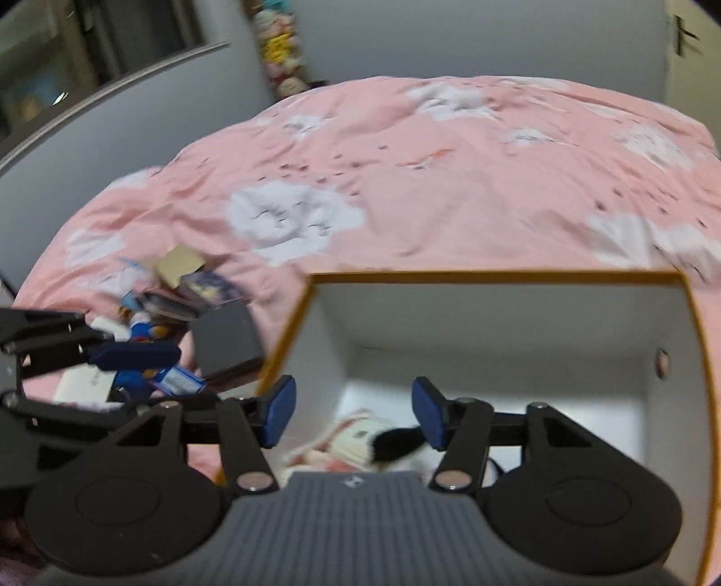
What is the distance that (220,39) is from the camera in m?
1.462

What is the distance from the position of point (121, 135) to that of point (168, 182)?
3.236 ft

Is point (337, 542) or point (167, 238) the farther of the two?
point (167, 238)

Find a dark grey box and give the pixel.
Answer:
(225, 338)

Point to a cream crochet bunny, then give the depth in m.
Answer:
(356, 435), 0.250 m

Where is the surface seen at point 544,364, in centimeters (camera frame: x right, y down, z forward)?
(17.4, 5.5, 27.3)

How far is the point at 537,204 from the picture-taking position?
0.358 metres

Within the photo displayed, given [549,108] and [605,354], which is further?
[549,108]

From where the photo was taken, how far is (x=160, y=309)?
1.163 ft

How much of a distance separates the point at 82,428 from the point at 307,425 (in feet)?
0.651

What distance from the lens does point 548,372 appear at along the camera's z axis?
0.267 m

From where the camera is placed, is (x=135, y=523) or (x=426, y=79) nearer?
(x=135, y=523)

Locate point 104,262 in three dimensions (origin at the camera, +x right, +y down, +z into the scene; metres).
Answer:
(-0.376, -0.065, 0.406)

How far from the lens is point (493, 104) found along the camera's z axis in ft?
2.347

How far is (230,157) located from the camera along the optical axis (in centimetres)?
71.6

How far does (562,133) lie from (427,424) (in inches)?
31.31

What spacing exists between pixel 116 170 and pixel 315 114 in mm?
1097

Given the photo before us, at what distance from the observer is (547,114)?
68.3cm

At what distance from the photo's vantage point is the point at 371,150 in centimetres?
62.1
